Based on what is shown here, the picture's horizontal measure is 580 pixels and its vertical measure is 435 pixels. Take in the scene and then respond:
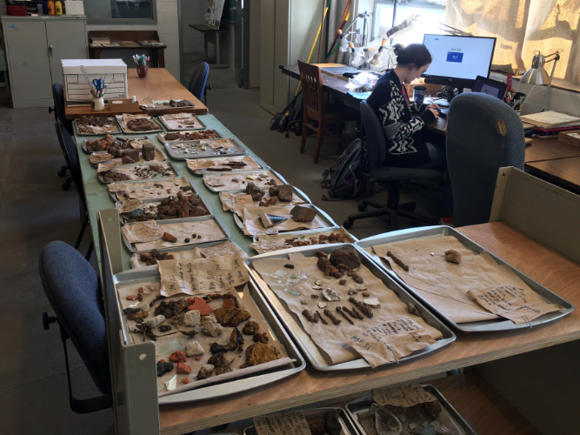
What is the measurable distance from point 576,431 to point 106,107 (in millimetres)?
3167

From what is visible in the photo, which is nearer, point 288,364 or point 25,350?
point 288,364

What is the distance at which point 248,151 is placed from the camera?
8.96 feet

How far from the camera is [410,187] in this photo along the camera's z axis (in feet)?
15.2

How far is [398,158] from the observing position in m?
3.37

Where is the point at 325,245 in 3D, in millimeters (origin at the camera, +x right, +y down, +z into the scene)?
(109, 87, 1585)

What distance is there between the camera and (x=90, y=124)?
10.2 ft

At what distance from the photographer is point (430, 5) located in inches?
184

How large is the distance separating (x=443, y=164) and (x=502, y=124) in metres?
1.26

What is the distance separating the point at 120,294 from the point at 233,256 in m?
0.35

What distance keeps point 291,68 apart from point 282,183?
3.47 m

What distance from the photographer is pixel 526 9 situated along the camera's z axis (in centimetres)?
363

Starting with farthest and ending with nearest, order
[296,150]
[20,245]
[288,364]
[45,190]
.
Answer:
[296,150], [45,190], [20,245], [288,364]

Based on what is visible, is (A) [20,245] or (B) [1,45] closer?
(A) [20,245]

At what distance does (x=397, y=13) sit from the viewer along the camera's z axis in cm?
511

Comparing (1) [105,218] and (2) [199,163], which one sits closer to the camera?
(1) [105,218]

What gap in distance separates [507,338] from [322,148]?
4516 millimetres

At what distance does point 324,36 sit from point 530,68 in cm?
309

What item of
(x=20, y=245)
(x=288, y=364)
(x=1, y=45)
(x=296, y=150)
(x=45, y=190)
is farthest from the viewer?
(x=1, y=45)

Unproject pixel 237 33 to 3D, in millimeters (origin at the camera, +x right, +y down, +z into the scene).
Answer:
(-850, -2992, 8331)

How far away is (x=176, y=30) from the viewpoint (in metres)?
7.48

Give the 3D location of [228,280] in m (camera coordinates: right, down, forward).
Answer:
(-0.17, 0.18, 1.42)

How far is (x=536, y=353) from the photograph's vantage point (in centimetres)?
165
